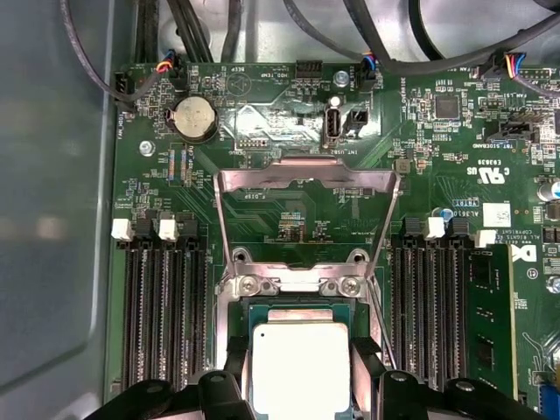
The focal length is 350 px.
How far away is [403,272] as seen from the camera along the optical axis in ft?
0.525

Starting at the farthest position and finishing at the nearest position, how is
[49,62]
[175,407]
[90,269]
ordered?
1. [90,269]
2. [49,62]
3. [175,407]

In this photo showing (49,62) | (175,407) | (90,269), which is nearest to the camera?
(175,407)

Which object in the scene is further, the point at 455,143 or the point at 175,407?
the point at 455,143

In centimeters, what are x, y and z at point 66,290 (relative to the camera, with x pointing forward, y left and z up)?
(13.7, 8.5, -3.0)

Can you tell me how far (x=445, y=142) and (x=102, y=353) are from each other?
0.628ft

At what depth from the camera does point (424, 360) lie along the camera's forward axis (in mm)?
157

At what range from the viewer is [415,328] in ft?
0.518

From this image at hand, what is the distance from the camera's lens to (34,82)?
0.388 feet

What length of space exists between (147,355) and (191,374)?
2.2 centimetres

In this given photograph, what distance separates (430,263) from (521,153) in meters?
0.071

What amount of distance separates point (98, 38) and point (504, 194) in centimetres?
20.4

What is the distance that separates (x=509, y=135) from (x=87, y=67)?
0.609ft

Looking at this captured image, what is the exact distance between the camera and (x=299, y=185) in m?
0.167

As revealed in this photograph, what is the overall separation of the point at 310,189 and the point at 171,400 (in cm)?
10.5

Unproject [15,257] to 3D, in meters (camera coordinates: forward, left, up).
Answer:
(0.111, 0.086, -0.014)

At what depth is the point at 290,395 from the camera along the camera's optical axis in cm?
14.7

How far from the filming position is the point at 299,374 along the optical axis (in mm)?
147

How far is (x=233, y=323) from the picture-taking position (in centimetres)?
16.0

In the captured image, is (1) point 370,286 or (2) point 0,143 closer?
(2) point 0,143

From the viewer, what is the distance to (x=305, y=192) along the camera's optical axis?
0.166m

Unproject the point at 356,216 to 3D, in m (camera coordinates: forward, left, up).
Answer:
(0.165, -0.036, -0.001)

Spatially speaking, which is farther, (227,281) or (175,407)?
(227,281)
